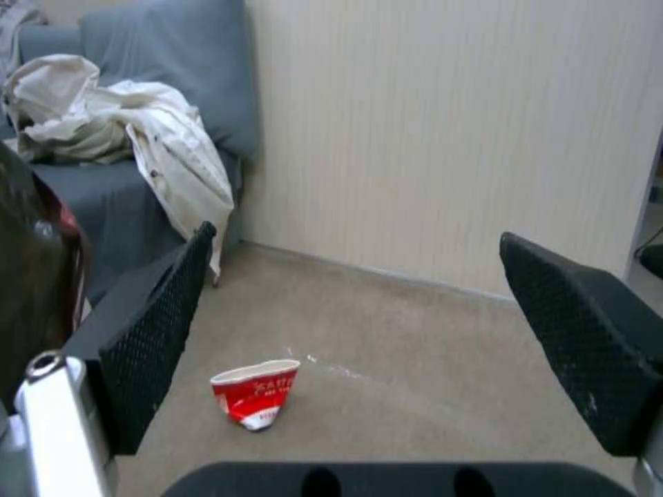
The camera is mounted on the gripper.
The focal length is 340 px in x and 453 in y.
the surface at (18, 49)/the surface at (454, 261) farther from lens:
the surface at (18, 49)
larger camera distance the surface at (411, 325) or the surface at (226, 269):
the surface at (226, 269)
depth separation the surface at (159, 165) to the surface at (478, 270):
20.4 centimeters
